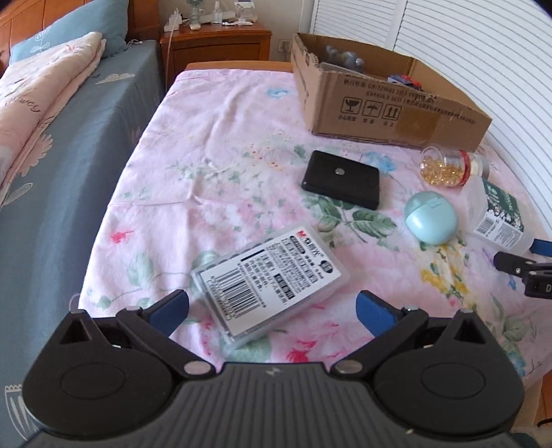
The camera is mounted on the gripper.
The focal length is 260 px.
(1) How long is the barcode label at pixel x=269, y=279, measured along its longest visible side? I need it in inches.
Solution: about 3.1 inches
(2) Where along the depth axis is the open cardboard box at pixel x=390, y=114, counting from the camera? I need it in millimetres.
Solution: about 234 millimetres
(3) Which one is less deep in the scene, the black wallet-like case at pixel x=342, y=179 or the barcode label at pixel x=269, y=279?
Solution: the barcode label
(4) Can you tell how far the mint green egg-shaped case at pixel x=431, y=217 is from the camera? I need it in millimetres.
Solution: about 180 millimetres
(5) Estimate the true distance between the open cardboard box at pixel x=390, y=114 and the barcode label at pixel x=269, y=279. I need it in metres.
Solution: about 0.215 metres
